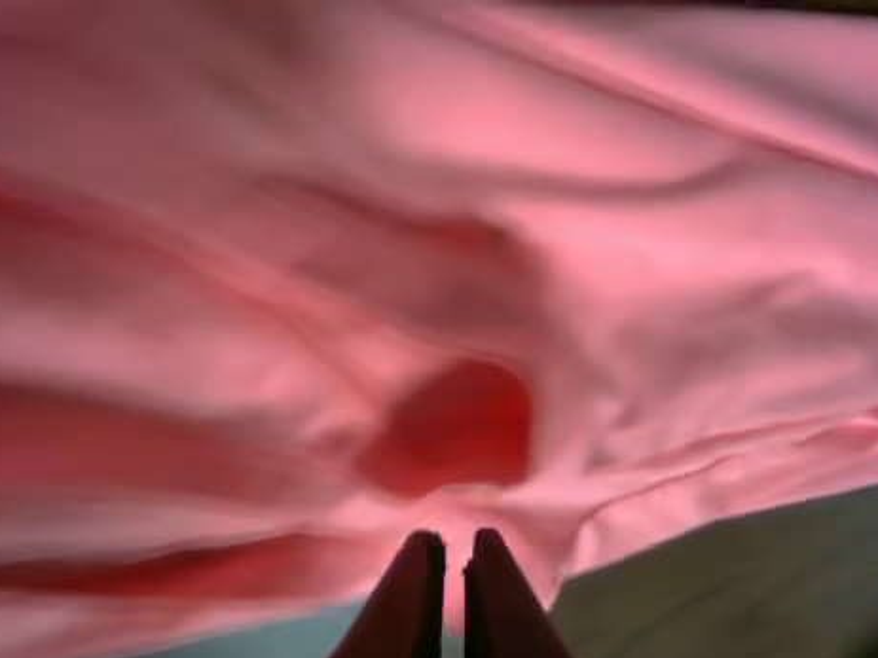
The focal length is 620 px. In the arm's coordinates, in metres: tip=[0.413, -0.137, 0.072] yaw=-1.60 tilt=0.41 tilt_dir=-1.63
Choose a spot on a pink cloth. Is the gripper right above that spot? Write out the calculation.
Pink cloth: at (325, 275)
Going straight down, the gripper lands at: (323, 348)
Gap right in the picture ~ 0.001 m
Gap up in the picture ~ 0.019 m
Picture right, in the arm's axes = (cos(yaw), sin(yaw)) = (cos(-1.60), sin(-1.60)) = (-0.029, -1.000)
Picture up, in the arm's axes = (-sin(yaw), cos(yaw)) = (1.000, -0.029)
Move = gap right * picture right + gap up * picture up = 0.001 * (-0.029, -1.000) + 0.019 * (1.000, -0.029) = (0.019, -0.002) m
Goal = tip + move = (0.413, -0.137) + (0.019, -0.002) = (0.432, -0.139) m
Length of the move = sqrt(0.019**2 + (-0.002)**2) = 0.019 m
Lined up (within 0.02 m)? 0.019 < 0.02, so yes
